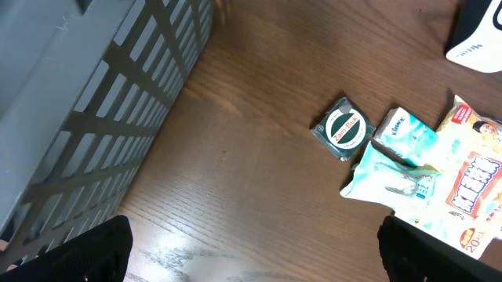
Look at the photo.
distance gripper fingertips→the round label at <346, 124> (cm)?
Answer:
28.3 centimetres.
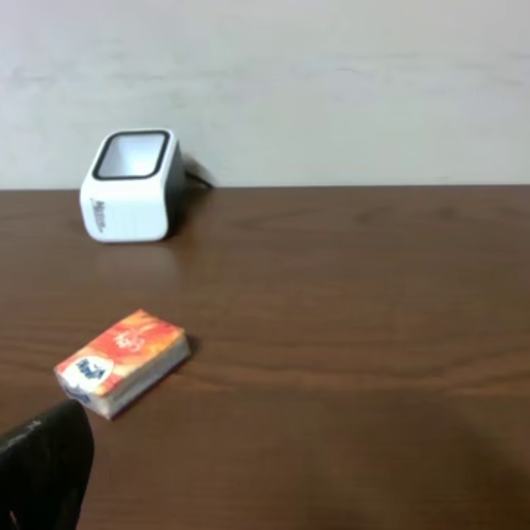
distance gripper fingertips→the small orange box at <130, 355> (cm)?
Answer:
25.2 centimetres.
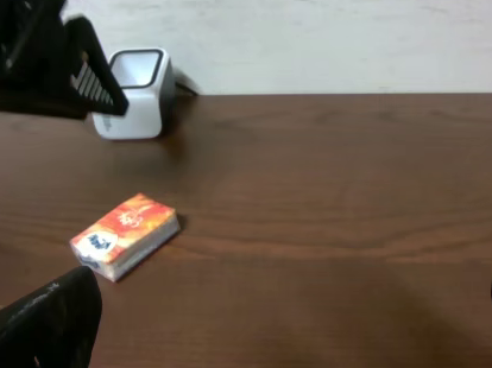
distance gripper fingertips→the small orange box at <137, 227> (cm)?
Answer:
25.4 centimetres.
